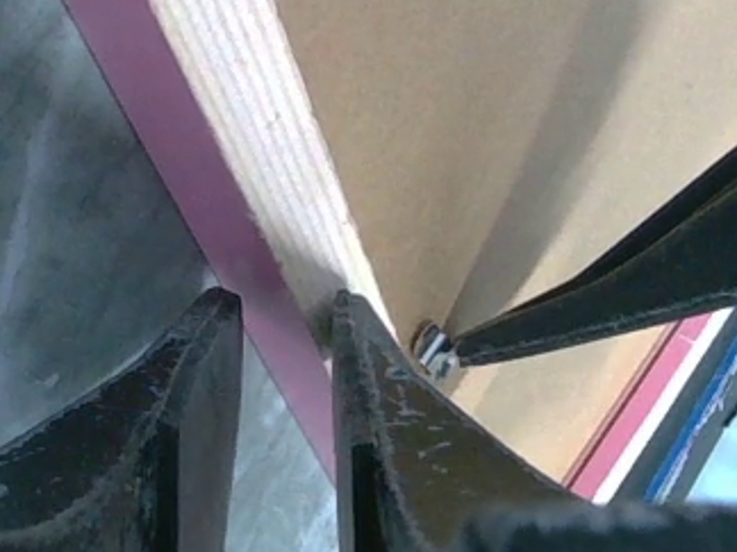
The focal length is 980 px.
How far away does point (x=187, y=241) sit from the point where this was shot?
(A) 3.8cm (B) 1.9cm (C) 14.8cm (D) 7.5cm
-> C
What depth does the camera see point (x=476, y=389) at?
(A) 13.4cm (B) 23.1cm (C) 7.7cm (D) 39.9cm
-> B
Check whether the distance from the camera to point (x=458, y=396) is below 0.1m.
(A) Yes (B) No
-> B
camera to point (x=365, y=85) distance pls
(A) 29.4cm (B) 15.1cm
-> B
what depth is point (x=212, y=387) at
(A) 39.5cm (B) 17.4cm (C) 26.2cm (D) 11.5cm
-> D
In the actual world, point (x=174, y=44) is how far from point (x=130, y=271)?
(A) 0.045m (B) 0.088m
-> A
